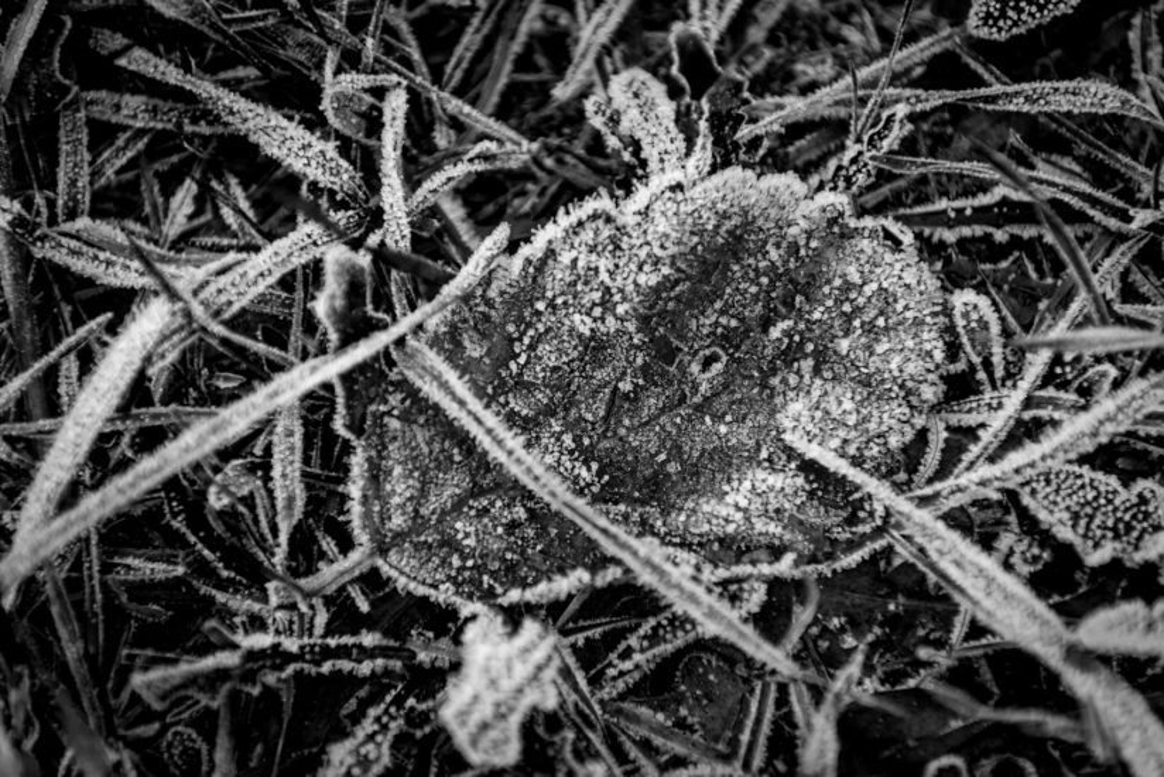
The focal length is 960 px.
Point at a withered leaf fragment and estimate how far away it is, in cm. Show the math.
Pixel: (661, 376)
Endpoints: (360, 512), (916, 253)
Size in pixels = sqrt((916 - 360)^2 + (512 - 253)^2) = 613 px
Real size: about 6.5 cm
Distance = focal length * real size / size in pixels = 960 * 6.5 / 613 = 10.2 cm
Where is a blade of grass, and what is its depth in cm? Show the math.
Pixel: (1055, 232)
Endpoints: (975, 139), (1111, 322)
Size in pixels = sqrt((1111 - 975)^2 + (322 - 139)^2) = 228 px
Real size: about 2.4 cm
Distance = focal length * real size / size in pixels = 960 * 2.4 / 228 = 10.1 cm
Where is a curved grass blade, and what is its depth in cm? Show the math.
Pixel: (259, 126)
Endpoints: (126, 52), (363, 188)
Size in pixels = sqrt((363 - 126)^2 + (188 - 52)^2) = 273 px
Real size: about 3.2 cm
Distance = focal length * real size / size in pixels = 960 * 3.2 / 273 = 11.3 cm
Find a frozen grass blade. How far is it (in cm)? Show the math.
Pixel: (585, 514)
Endpoints: (399, 353), (805, 675)
Size in pixels = sqrt((805 - 399)^2 + (675 - 353)^2) = 518 px
Real size: about 5.2 cm
Distance = focal length * real size / size in pixels = 960 * 5.2 / 518 = 9.6 cm
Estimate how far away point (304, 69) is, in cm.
11.4
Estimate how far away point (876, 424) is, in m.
0.102
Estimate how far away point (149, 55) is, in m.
0.115
